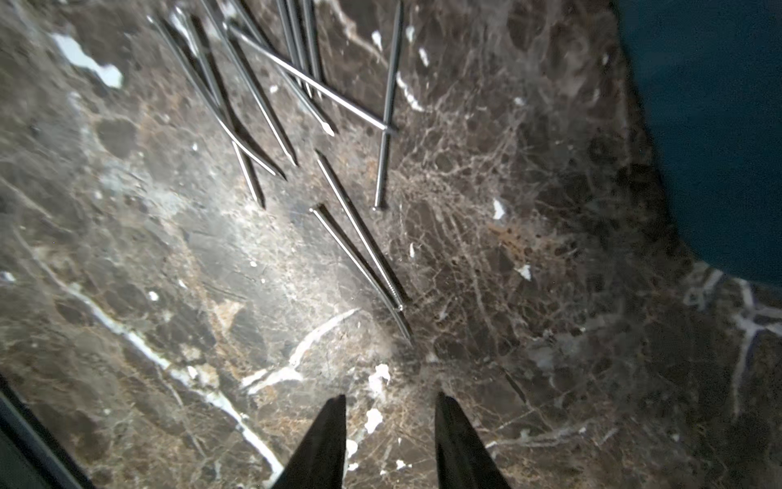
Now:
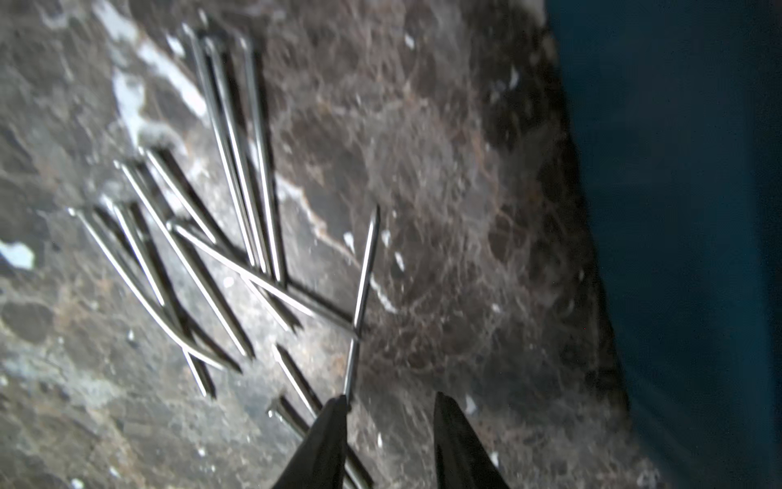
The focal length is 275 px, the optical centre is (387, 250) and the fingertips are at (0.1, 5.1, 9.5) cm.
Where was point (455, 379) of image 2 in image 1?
[481, 182]
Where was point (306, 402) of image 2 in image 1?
[343, 210]
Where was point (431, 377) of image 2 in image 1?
[458, 180]
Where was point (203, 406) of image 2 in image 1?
[254, 216]
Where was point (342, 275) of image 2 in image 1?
[372, 75]
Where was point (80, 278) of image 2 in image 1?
[156, 94]
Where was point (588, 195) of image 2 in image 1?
out of view
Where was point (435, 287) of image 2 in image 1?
[458, 81]
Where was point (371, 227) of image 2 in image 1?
[395, 24]
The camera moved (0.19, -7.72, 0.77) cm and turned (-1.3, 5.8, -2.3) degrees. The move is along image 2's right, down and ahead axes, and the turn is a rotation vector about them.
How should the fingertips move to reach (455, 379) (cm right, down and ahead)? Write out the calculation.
In image 1: (481, 182)
Lens distortion: small
With the camera's turn undone = (481, 182) rotated by (1.3, -5.8, 2.3) degrees = (454, 181)
Disparity in y = 181 - 379 = -198 px
Pixels from centre = 181 - 250 = -69 px
Depth = (focal length * move down - pixels from centre * move ahead) / disparity = (275 * (-7.72) - (-69) * 0.77) / (-198) = (-2123 - (-53.13)) / (-198) = -2069.87 / (-198) = 10.5 cm
Right of the camera: about 2.6 cm
Down from the camera: about 4.6 cm
Offset = (right, down, depth) - fingertips = (2.6, 4.6, 10.5) - (0.1, 5.1, 9.5) = (2.5, -0.5, 1.0) cm
Between the fingers? maybe
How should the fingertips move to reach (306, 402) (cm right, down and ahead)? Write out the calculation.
In image 1: (343, 210)
Lens distortion: small
With the camera's turn undone = (343, 210) rotated by (1.3, -5.8, 2.3) degrees = (315, 200)
Disparity in y = 200 - 402 = -202 px
Pixels from centre = 200 - 250 = -50 px
Depth = (focal length * move down - pixels from centre * move ahead) / disparity = (275 * (-7.72) - (-50) * 0.77) / (-202) = (-2123 - (-38.5)) / (-202) = -2084.5 / (-202) = 10.3 cm
Right of the camera: about -3.0 cm
Down from the camera: about 5.3 cm
Offset = (right, down, depth) - fingertips = (-3.0, 5.3, 10.3) - (0.1, 5.1, 9.5) = (-3.1, 0.2, 0.8) cm
Between the fingers? maybe
